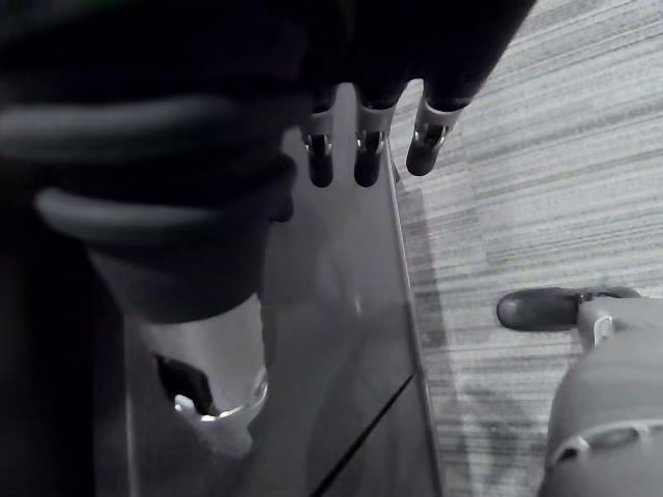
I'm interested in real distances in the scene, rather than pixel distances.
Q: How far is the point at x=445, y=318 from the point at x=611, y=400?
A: 43.9 cm
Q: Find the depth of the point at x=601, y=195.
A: 49.7 cm
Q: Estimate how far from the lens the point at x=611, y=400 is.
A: 15.0 cm
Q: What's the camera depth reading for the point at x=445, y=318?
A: 57.9 cm
